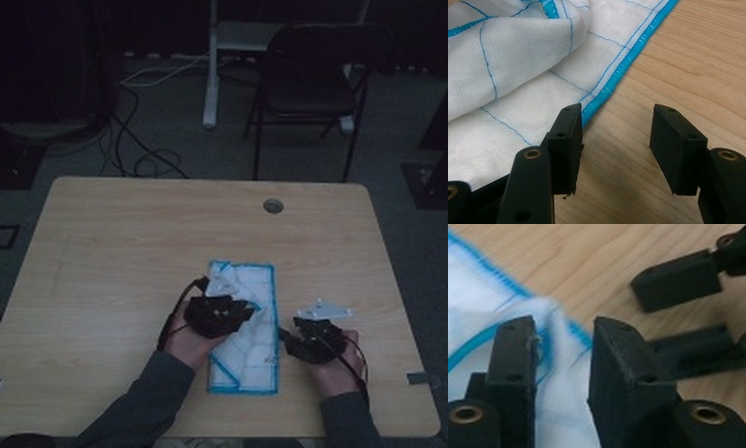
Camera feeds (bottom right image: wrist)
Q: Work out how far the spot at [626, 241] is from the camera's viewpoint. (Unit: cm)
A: 25.5 cm
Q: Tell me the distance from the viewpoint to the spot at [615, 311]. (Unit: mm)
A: 220 mm
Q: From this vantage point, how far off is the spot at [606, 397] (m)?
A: 0.093 m
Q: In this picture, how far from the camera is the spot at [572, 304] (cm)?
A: 21.3 cm
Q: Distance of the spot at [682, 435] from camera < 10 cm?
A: yes
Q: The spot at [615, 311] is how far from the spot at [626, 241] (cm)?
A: 5.9 cm
